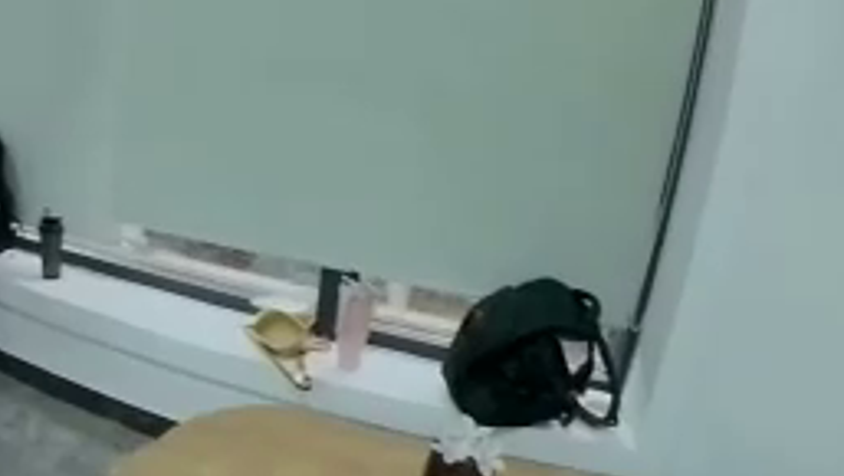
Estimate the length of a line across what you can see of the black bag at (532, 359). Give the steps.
True size: about 34.9 cm
Edge pixels: (532, 283), (532, 425)
Size in the image = 425 - 283 = 142 px
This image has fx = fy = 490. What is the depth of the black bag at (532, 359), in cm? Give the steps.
Distance = focal length * true size / size in the image = 490 * 34.9 / 142 = 120.4 cm
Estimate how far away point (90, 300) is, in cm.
137.3
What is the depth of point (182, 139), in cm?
137.0
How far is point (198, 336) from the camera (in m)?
1.337
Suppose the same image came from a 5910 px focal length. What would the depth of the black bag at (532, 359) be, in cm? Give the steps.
Distance = focal length * true size / size in the image = 5910 * 34.9 / 142 = 1452.5 cm
